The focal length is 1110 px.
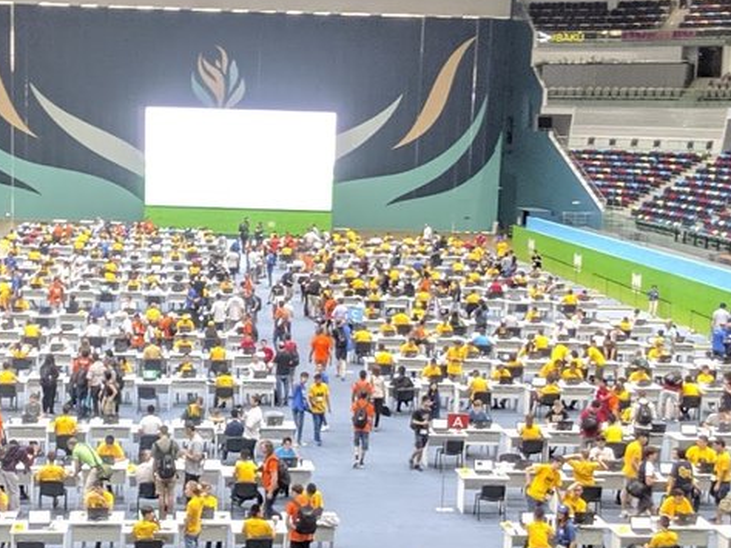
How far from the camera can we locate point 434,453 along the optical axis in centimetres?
1838

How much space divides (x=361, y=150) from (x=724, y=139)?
1400 cm

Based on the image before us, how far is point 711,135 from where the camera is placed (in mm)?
45109

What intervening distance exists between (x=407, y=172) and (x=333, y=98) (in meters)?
4.43

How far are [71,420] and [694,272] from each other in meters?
19.3

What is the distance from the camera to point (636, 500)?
15718mm

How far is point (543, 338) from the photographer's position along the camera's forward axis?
23030 mm

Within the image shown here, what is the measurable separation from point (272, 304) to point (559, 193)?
67.3ft

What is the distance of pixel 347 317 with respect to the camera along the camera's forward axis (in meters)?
24.5

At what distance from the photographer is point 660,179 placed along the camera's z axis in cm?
4343

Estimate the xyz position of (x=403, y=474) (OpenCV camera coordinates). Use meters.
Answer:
(0.55, 3.02, 16.96)

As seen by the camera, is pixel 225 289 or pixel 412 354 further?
pixel 225 289

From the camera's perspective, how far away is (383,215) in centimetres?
4789

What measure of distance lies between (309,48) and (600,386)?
98.0ft

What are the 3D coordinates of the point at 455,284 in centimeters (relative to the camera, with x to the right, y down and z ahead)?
(221, 27, 2834)

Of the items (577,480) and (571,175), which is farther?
(571,175)

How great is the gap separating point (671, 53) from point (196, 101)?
19677mm

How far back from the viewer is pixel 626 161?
4529cm

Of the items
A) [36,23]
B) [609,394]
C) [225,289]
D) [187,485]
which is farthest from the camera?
[36,23]

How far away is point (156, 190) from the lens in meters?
43.1

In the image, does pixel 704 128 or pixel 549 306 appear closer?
pixel 549 306

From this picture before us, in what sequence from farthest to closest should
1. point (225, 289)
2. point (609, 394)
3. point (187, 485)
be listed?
point (225, 289), point (609, 394), point (187, 485)

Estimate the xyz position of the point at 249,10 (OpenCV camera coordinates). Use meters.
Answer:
(-4.86, -10.94, 46.06)
